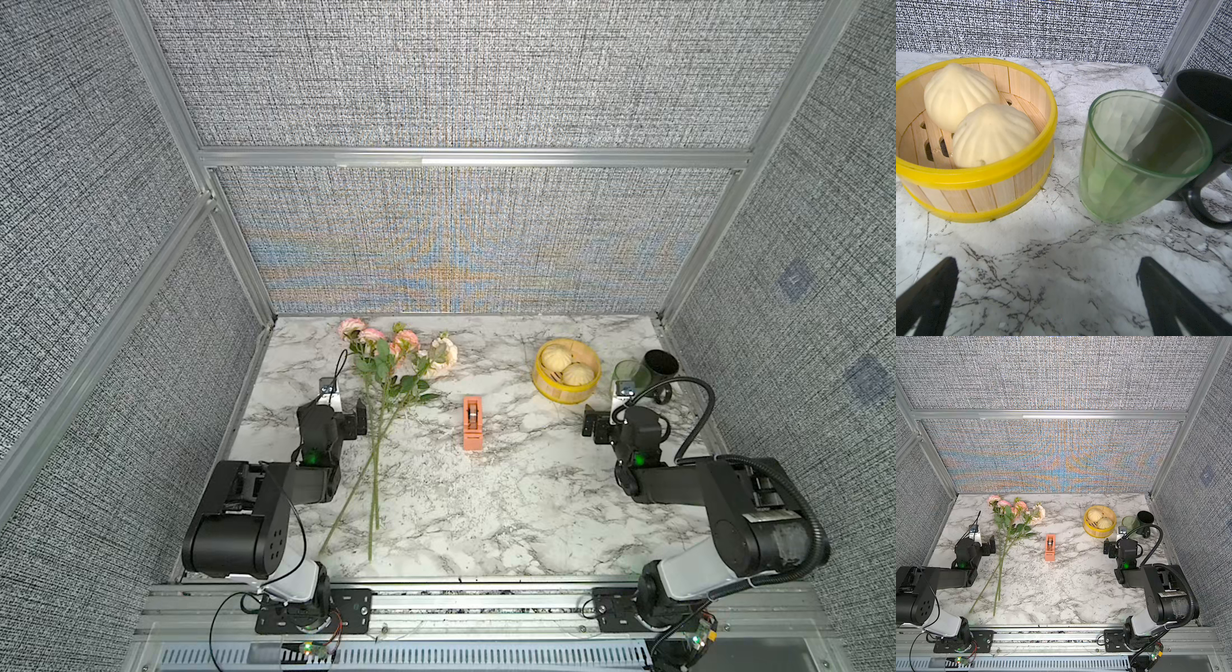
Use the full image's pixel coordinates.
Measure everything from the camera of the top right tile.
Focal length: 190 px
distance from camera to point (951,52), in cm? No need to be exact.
35 centimetres
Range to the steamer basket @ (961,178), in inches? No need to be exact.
5 inches
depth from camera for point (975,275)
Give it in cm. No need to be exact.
15 centimetres
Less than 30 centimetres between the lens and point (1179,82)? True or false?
True
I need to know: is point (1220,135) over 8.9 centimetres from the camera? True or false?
True
